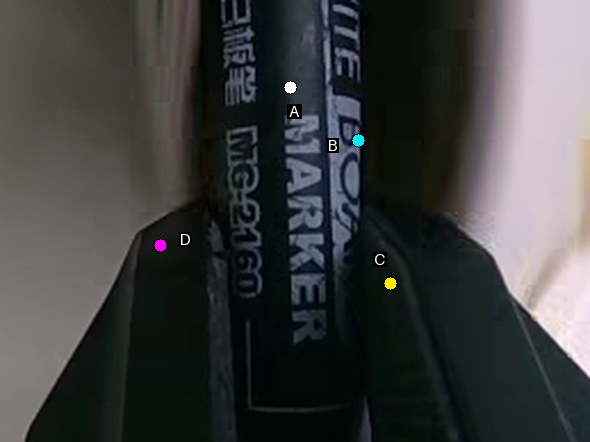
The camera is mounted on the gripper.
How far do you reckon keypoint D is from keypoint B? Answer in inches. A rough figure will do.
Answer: 1
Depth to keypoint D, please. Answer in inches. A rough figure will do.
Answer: 3
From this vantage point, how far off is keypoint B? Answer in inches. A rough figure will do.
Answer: 4
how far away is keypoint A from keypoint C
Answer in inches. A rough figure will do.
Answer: 1
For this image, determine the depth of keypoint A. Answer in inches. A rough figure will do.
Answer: 4
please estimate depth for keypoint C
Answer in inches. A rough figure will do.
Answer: 3
